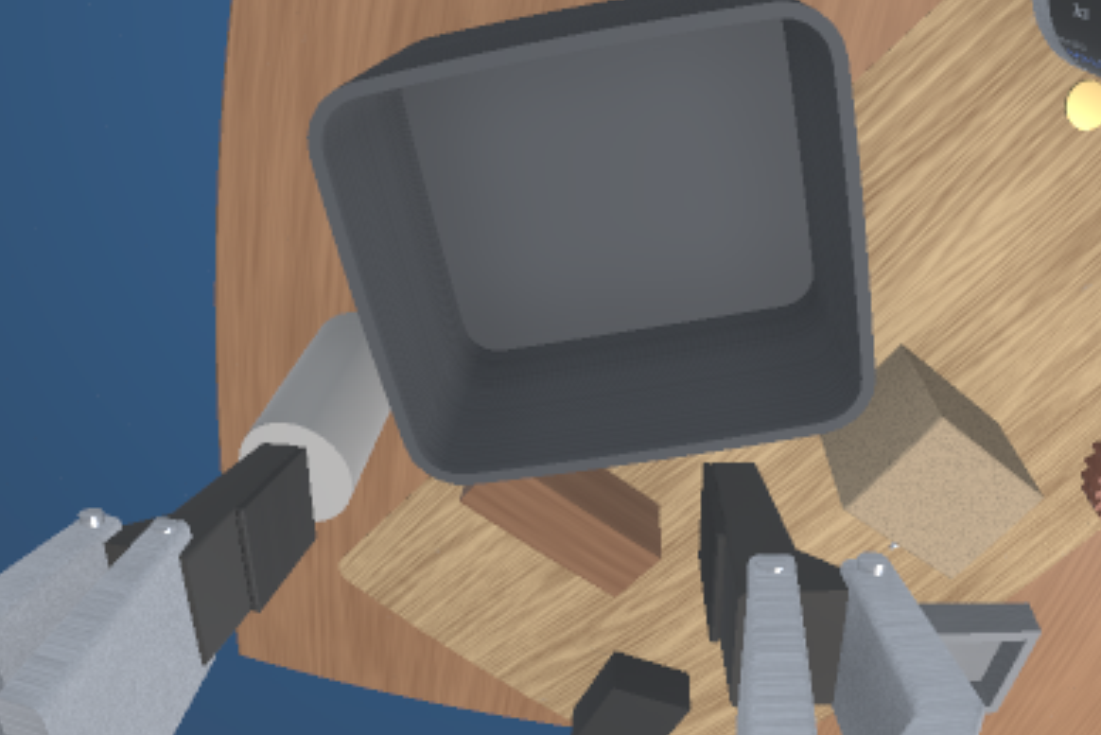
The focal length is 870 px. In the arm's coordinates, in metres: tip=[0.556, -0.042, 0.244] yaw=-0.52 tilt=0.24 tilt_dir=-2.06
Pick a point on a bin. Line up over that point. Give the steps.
Bin: at (605, 234)
Spot straight below the gripper: (564, 222)
Offset right in the picture ≈ 0.016 m
Offset up in the picture ≈ -0.005 m
Picture right, in the arm's axes = (cos(yaw), sin(yaw)) = (cos(-0.52), sin(-0.52)) = (0.868, -0.497)
Picture up, in the arm's axes = (-sin(yaw), cos(yaw)) = (0.497, 0.868)
Move = offset right × picture right + offset up × picture up = 0.016 × (0.868, -0.497) + (-0.005) × (0.497, 0.868) = (0.011, -0.012) m
Goal = tip + move = (0.556, -0.042) + (0.011, -0.012) = (0.567, -0.054) m
Distance to move = √(0.011² + (-0.012)²) = 0.016 m
Lined up to begin with (within 0.02 m)? 0.016 < 0.02, so yes
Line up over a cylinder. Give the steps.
Cylinder: at (327, 412)
Spot straight below the gripper: (564, 222)
Offset right in the picture ≈ -0.077 m
Offset up in the picture ≈ -0.045 m
Picture right, in the arm's axes = (cos(yaw), sin(yaw)) = (cos(-0.52), sin(-0.52)) = (0.868, -0.497)
Picture up, in the arm's axes = (-sin(yaw), cos(yaw)) = (0.497, 0.868)
Move = offset right × picture right + offset up × picture up = -0.077 × (0.868, -0.497) + (-0.045) × (0.497, 0.868) = (-0.089, -0.001) m
Goal = tip + move = (0.556, -0.042) + (-0.089, -0.001) = (0.467, -0.043) m
Distance to move = √((-0.089)² + (-0.001)²) = 0.089 m
Lined up to begin with (within 0.02 m)? 0.089 ≥ 0.02, so no
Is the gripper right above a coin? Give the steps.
Coin: at (1088, 103)
Spot straight below the gripper: (564, 222)
Offset right in the picture ≈ 0.201 m
Offset up in the picture ≈ 0.055 m
Picture right, in the arm's axes = (cos(yaw), sin(yaw)) = (cos(-0.52), sin(-0.52)) = (0.868, -0.497)
Picture up, in the arm's axes = (-sin(yaw), cos(yaw)) = (0.497, 0.868)
Move = offset right × picture right + offset up × picture up = 0.201 × (0.868, -0.497) + 0.055 × (0.497, 0.868) = (0.202, -0.052) m
Goal = tip + move = (0.556, -0.042) + (0.202, -0.052) = (0.758, -0.094) m
Distance to move = √(0.202² + (-0.052)²) = 0.209 m
Lined up (within 0.02 m)? 0.209 ≥ 0.02, so no
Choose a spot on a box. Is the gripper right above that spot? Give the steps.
Box: at (929, 466)
Spot straight below the gripper: (564, 222)
Offset right in the picture ≈ 0.136 m
Offset up in the picture ≈ -0.072 m
Picture right, in the arm's axes = (cos(yaw), sin(yaw)) = (cos(-0.52), sin(-0.52)) = (0.868, -0.497)
Picture up, in the arm's axes = (-sin(yaw), cos(yaw)) = (0.497, 0.868)
Move = offset right × picture right + offset up × picture up = 0.136 × (0.868, -0.497) + (-0.072) × (0.497, 0.868) = (0.082, -0.130) m
Goal = tip + move = (0.556, -0.042) + (0.082, -0.130) = (0.638, -0.172) m
Distance to move = √(0.082² + (-0.130)²) = 0.154 m
Lined up (within 0.02 m)? 0.154 ≥ 0.02, so no
